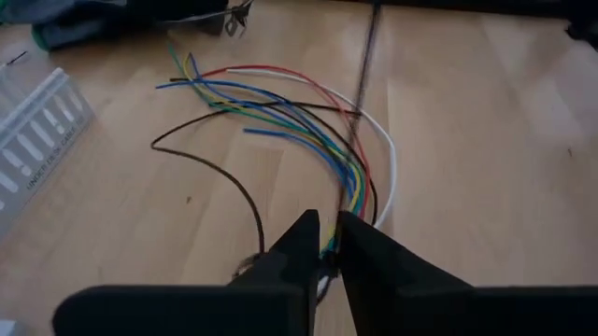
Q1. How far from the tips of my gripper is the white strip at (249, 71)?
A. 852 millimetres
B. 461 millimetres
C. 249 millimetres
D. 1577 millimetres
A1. C.

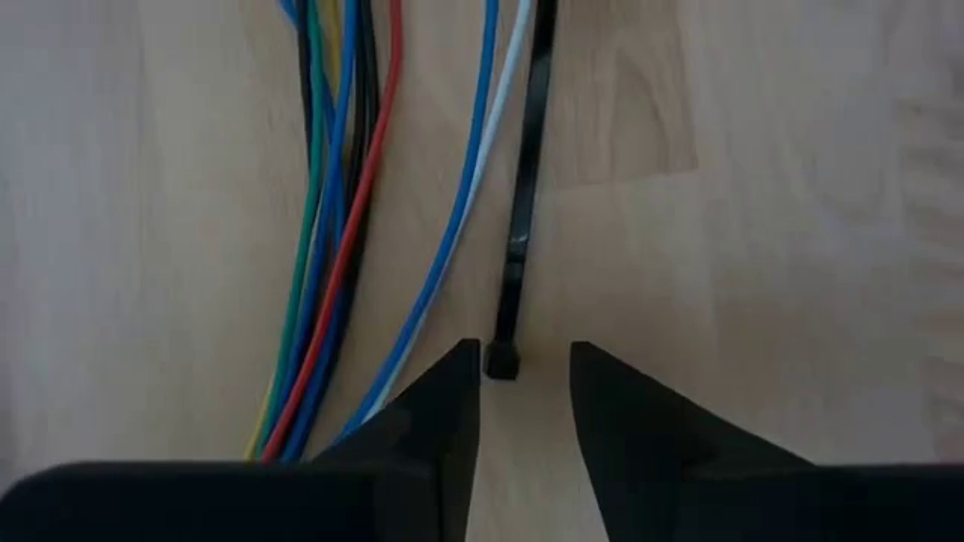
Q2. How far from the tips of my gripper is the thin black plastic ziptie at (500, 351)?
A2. 7 millimetres

